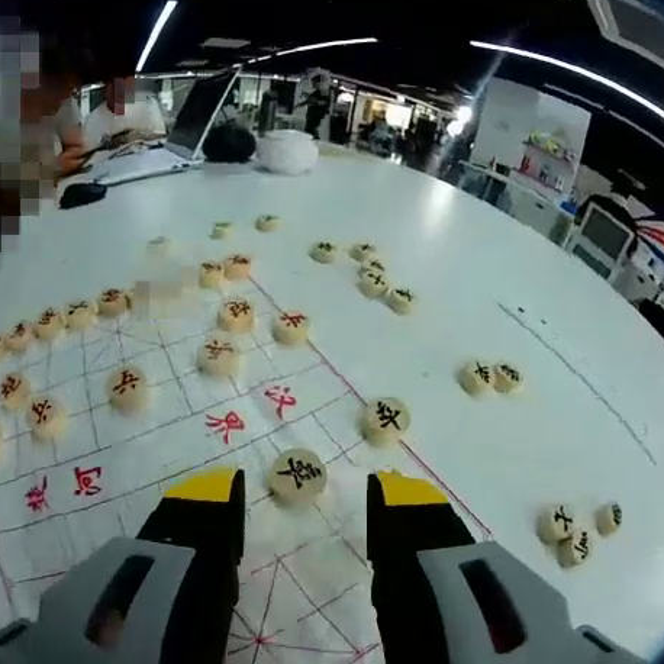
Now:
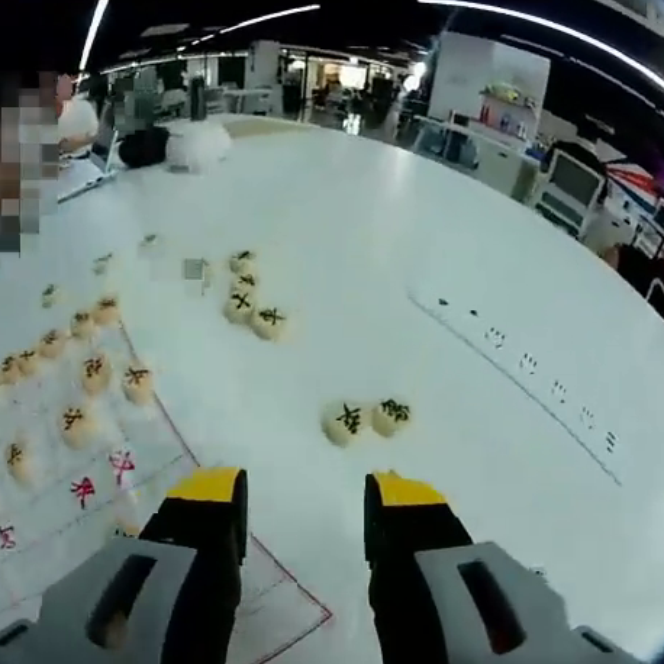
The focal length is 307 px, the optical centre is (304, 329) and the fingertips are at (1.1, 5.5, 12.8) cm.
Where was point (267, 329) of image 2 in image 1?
[402, 304]
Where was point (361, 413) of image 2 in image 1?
[489, 370]
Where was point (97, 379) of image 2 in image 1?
[243, 319]
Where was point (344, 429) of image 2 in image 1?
[480, 380]
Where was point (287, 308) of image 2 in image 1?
[411, 292]
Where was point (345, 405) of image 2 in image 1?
[477, 362]
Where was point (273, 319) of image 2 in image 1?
[408, 297]
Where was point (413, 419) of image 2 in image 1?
[521, 383]
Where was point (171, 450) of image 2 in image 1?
[334, 389]
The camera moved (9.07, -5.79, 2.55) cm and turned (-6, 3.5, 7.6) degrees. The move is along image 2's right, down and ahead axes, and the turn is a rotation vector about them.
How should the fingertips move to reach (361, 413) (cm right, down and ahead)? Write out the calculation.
Match in image 1: (489, 370)
Lens distortion: too large to triangulate
Depth by eye ≈ 18.9 cm
Right of the camera ≈ 3.6 cm
Down from the camera ≈ 5.4 cm
From the fingertips = (right, down, depth) - fingertips = (3.6, 5.4, 18.9) - (1.1, 5.5, 12.8) = (2.5, -0.1, 6.1) cm
Between the fingers? no
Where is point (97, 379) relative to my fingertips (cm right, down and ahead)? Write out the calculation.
Match in image 1: (243, 319)
Lens distortion: too large to triangulate
Depth by eye ≈ 17.9 cm
Right of the camera ≈ -14.6 cm
Down from the camera ≈ 3.5 cm
From the fingertips = (right, down, depth) - fingertips = (-14.6, 3.5, 17.9) - (1.1, 5.5, 12.8) = (-15.7, -2.0, 5.1) cm
Between the fingers? no
